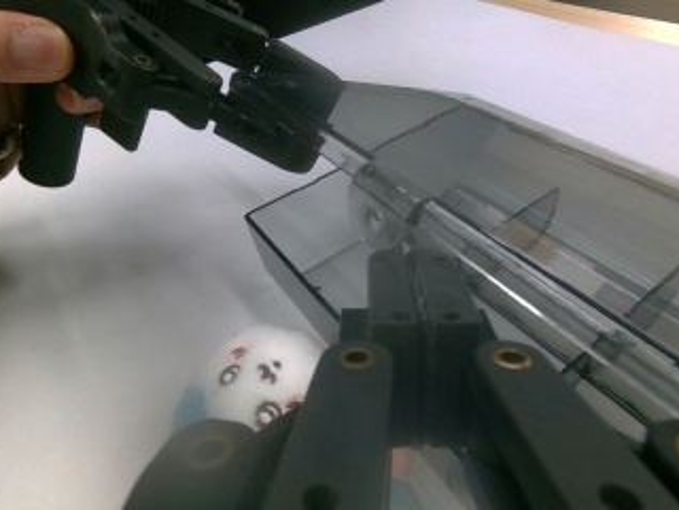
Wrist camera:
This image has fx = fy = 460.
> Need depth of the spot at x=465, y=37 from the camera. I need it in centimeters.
Maybe 41 centimeters.
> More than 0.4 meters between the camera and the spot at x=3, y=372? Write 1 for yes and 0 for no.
0
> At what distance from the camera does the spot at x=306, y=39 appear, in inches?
19 inches.
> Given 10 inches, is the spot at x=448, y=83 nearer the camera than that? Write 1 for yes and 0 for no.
0
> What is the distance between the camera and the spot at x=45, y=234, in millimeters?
Depth: 288 millimeters.
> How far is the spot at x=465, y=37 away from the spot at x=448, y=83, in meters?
About 0.10 meters, straight-line.
